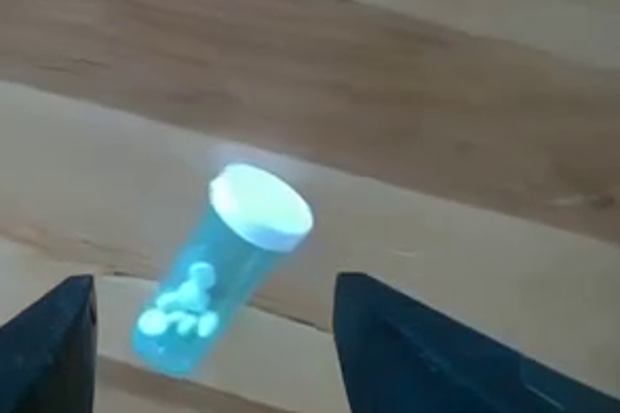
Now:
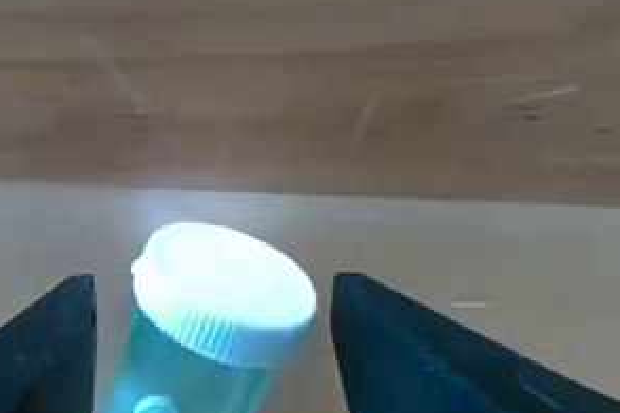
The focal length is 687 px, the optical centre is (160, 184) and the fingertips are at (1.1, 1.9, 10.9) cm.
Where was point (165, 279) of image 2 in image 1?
[229, 192]
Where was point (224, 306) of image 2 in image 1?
[259, 215]
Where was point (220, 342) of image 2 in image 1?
[252, 236]
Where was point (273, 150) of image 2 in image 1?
[307, 135]
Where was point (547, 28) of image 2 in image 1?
[478, 101]
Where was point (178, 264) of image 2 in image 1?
[238, 186]
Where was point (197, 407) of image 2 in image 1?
[226, 274]
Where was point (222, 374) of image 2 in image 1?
[248, 251]
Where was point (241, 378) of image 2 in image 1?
[258, 255]
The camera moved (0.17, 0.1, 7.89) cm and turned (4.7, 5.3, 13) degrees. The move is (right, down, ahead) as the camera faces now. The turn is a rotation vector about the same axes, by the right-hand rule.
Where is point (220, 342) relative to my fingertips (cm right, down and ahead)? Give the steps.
Match in image 1: (252, 236)
Lens distortion: small
With the camera's turn undone = (252, 236) rotated by (-4.7, -5.3, -13) degrees = (205, 277)
Shift in y = 277 - 342 = -65 px
Pixels from centre = 277 - 184 = 93 px
Depth = (focal length · move down - pixels from centre · move ahead) / shift = (687 · 0.1 - 93 · 7.89) / (-65) = (68.7 - 733.77) / (-65) = -665.07 / (-65) = 10.2 cm
Right of the camera = (x - centre x) · depth / focal length = (220 - 160) · 10.2 / 687 = 0.9 cm
Down from the camera = (y - centre y) · depth / focal length = (342 - 184) · 10.2 / 687 = 2.3 cm
From the fingertips = (right, down, depth) - fingertips = (0.9, 2.3, 10.2) - (1.1, 1.9, 10.9) = (-0.2, 0.4, -0.7) cm
Would closing now pinch that exact spot? yes
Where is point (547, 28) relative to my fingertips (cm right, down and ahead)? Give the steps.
Match in image 1: (478, 101)
Lens distortion: small
With the camera's turn undone = (478, 101) rotated by (-4.7, -5.3, -13) degrees = (383, 100)
Shift in x = 383 - 547 = -164 px
Pixels from centre = 383 - 160 = 223 px
Depth = (focal length · move right - pixels from centre · move ahead) / shift = (687 · 0.17 - 223 · 7.89) / (-164) = (116.79 - 1759.47) / (-164) = -1642.68 / (-164) = 10.0 cm
Right of the camera = (x - centre x) · depth / focal length = (547 - 160) · 10.0 / 687 = 5.6 cm
Down from the camera = (y - centre y) · depth / focal length = (28 - 184) · 10.0 / 687 = -2.3 cm
From the fingertips = (right, down, depth) - fingertips = (5.6, -2.3, 10.0) - (1.1, 1.9, 10.9) = (4.5, -4.2, -0.9) cm
Would closing now pinch that exact spot? no
